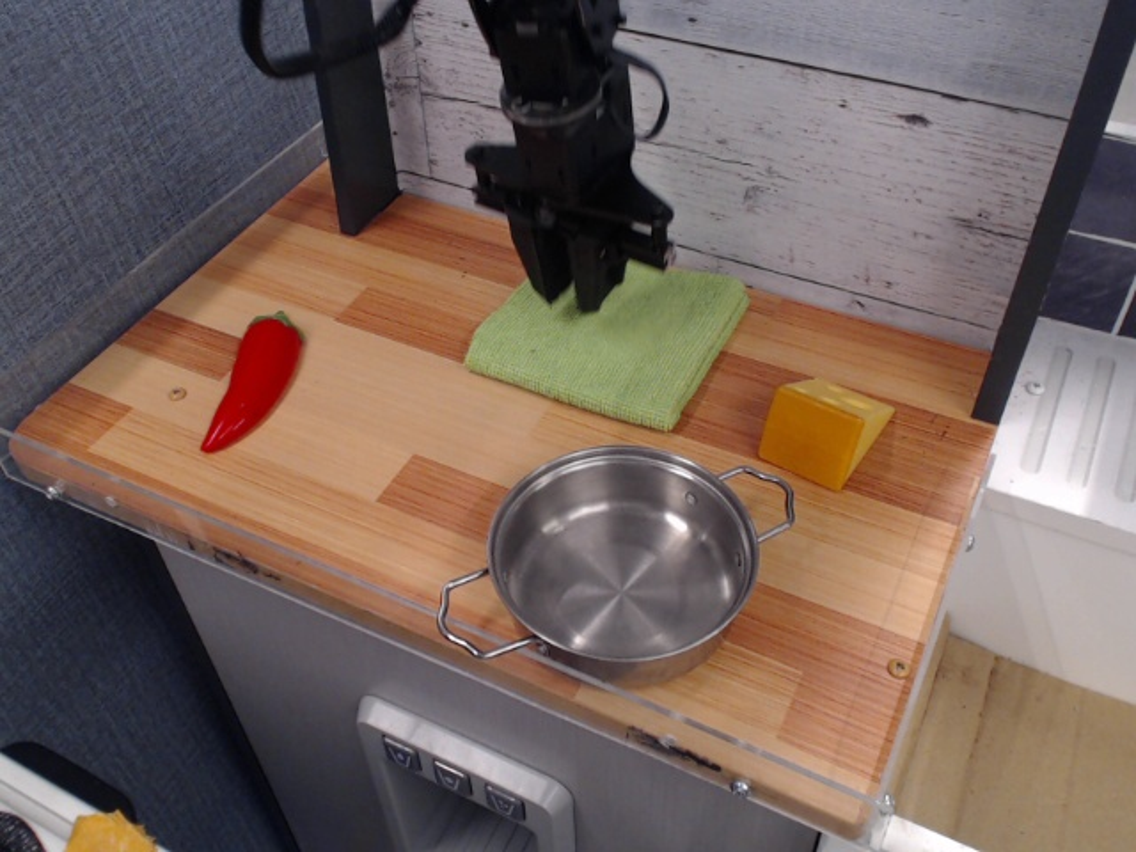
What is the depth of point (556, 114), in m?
0.41
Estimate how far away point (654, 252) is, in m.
0.45
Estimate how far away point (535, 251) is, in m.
0.48
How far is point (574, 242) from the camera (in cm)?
46.1
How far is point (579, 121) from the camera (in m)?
0.43
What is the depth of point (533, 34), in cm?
39.7
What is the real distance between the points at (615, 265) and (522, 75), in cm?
10.9
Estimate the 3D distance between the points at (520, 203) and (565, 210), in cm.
2.0
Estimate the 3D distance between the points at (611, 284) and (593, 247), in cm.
4.4
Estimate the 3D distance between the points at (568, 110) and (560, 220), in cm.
6.7
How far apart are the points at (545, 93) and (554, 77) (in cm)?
0.9
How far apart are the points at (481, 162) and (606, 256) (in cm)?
7.0
